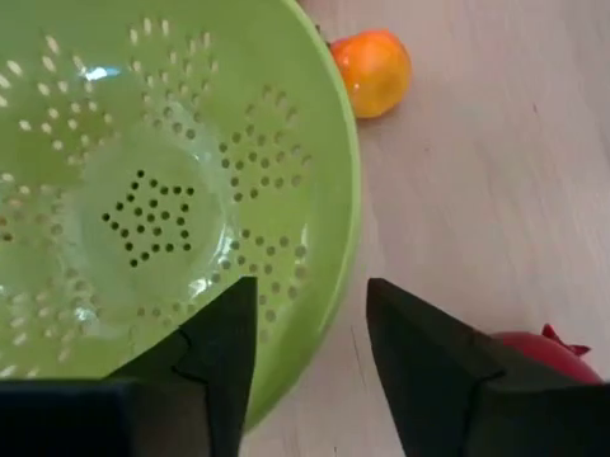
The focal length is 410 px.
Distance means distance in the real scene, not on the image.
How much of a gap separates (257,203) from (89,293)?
7.1 centimetres

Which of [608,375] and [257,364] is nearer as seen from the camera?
[257,364]

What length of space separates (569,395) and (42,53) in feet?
0.522

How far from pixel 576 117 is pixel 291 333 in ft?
0.488

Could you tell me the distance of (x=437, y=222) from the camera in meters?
0.168

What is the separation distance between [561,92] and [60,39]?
0.188 m

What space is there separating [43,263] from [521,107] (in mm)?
195

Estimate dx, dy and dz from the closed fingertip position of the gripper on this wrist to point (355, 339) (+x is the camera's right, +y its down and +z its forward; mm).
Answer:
(16, 25, 53)

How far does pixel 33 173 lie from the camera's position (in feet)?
0.474

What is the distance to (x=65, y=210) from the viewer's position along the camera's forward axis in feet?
0.502

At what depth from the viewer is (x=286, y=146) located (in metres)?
0.126

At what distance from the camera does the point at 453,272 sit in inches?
6.51

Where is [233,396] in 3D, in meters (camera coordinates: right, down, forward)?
(-0.013, 0.031, 0.076)

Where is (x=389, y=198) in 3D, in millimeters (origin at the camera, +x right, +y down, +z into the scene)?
(34, -12, 169)

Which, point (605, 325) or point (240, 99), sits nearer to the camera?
point (240, 99)

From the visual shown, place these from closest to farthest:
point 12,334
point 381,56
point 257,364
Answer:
point 257,364 < point 12,334 < point 381,56

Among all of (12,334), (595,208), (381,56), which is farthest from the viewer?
(595,208)

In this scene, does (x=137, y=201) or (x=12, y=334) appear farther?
(x=137, y=201)

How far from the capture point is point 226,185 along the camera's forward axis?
0.154 meters

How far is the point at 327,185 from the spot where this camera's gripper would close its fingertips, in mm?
29

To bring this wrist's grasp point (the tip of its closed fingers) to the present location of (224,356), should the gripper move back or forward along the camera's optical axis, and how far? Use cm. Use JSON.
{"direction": "back", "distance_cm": 4.3}

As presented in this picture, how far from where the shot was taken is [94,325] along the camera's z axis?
0.143m

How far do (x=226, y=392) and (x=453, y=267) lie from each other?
12.0 cm

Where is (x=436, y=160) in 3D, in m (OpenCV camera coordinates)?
(0.053, -0.027, 0.170)

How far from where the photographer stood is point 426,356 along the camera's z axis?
0.075m

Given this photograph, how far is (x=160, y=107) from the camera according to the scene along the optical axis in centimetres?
14.9

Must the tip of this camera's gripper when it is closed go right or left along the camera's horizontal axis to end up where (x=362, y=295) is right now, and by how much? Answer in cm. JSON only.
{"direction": "right", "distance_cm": 1.9}
